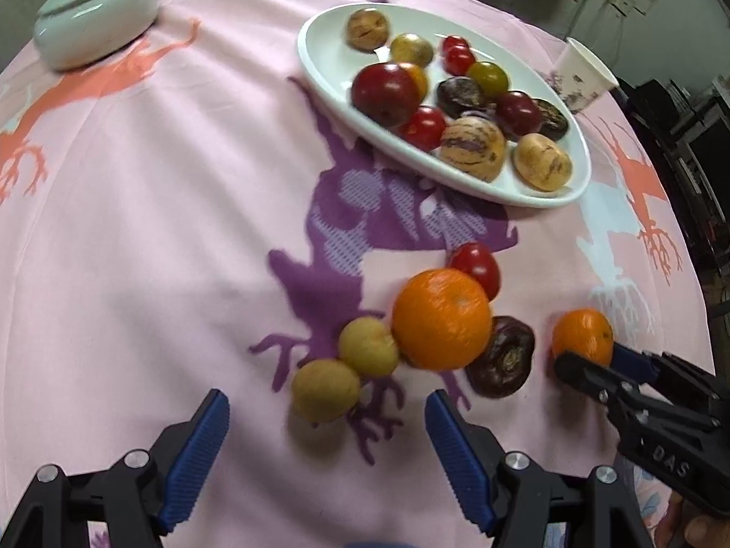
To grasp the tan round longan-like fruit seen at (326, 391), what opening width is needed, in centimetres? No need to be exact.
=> Around 3 cm
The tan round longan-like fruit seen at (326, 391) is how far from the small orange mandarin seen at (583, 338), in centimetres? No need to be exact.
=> Around 14 cm
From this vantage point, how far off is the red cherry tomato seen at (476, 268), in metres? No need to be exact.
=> Around 0.15 m
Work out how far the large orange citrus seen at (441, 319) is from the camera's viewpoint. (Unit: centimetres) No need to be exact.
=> Around 13 cm
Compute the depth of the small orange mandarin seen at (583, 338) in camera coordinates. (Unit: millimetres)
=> Around 145 mm
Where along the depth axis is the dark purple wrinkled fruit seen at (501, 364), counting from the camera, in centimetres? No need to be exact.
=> Around 15 cm
